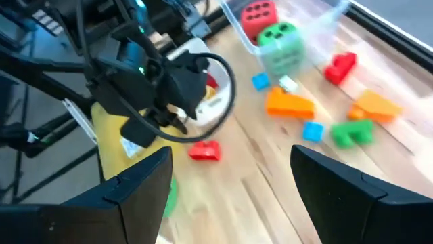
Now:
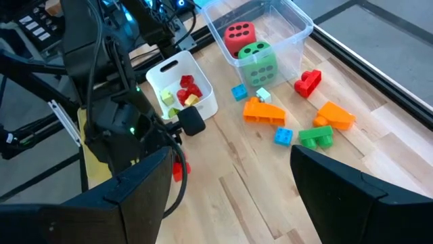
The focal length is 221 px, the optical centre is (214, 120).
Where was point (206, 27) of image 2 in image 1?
[220, 9]
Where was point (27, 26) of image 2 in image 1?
[41, 21]
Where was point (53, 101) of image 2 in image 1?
[66, 99]
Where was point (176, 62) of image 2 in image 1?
[188, 51]
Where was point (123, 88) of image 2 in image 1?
moved
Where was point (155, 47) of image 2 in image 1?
[167, 35]
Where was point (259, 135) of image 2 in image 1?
[285, 130]
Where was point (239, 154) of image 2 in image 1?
[262, 152]
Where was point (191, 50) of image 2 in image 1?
[204, 37]
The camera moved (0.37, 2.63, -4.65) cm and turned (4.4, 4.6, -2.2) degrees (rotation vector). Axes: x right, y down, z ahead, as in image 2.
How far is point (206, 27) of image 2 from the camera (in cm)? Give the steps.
In image 1: (220, 9)
Lens distortion: small
Corrected for the turn = (220, 9) rotated by (-4.4, -4.6, 2.2) degrees = (206, 29)
Shift in y = 29 - 27 = 2 px, too small to triangulate
Estimated depth ~ 73.4 cm
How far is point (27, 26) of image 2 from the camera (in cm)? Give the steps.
In image 1: (41, 21)
Lens distortion: small
Corrected for the turn = (41, 21) rotated by (-4.4, -4.6, 2.2) degrees = (21, 28)
Shift in x = 21 - 27 = -6 px, too small to triangulate
Estimated depth ~ 141.7 cm
